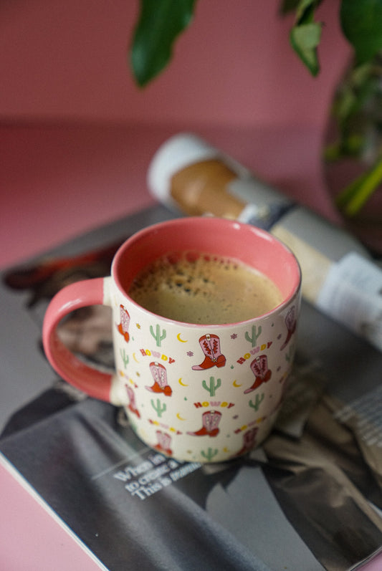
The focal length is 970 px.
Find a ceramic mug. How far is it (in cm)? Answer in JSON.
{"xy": [183, 357], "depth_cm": 47.1}
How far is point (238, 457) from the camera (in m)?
0.53
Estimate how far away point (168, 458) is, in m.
0.53
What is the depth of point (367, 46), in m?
0.53
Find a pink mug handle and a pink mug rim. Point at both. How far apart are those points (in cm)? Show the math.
Pink mug handle: pixel (62, 353), depth ≈ 52.8 cm
Pink mug rim: pixel (210, 225), depth ≈ 53.6 cm
Difference across the image ≈ 10.7 cm
Depth difference = 53.6 - 52.8 = 0.8 cm
Total distance = √(difference across the image² + depth difference²) = √(10.7² + 0.8²) = 10.7 cm
